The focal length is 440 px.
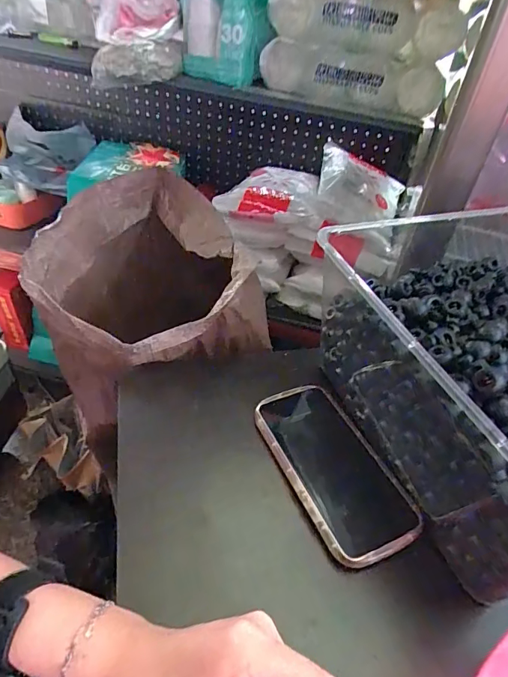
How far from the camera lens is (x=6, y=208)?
3.566 feet

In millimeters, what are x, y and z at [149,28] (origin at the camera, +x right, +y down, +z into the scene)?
(-172, -511, 720)

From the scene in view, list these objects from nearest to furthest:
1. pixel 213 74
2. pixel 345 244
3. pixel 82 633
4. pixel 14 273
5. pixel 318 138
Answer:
pixel 82 633 → pixel 213 74 → pixel 345 244 → pixel 318 138 → pixel 14 273

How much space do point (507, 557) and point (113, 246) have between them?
0.669m

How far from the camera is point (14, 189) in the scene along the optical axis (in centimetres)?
107.1

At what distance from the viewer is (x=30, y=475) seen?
3.805ft

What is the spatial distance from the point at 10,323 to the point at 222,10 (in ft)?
3.107

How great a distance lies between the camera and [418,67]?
2.209 ft

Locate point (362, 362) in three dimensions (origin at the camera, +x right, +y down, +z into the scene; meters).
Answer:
(0.092, 0.021, 0.373)

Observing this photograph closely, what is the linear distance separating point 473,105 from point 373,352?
0.318 m

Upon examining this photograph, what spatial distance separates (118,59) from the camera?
2.233 ft

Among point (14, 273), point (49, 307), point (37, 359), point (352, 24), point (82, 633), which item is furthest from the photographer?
point (37, 359)

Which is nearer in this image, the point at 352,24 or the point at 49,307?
the point at 49,307

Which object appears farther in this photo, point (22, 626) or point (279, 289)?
point (279, 289)

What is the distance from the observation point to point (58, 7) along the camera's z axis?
2.517 ft

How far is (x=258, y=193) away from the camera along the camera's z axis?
34.79 inches

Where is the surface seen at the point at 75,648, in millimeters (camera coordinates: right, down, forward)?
(-95, 165, 233)

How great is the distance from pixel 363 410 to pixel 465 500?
125 millimetres

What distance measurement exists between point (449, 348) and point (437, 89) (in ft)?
1.919

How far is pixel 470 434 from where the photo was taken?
26.2 cm

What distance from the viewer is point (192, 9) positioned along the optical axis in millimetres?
718

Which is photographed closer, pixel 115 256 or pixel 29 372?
pixel 115 256

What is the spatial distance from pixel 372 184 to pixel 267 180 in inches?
8.29
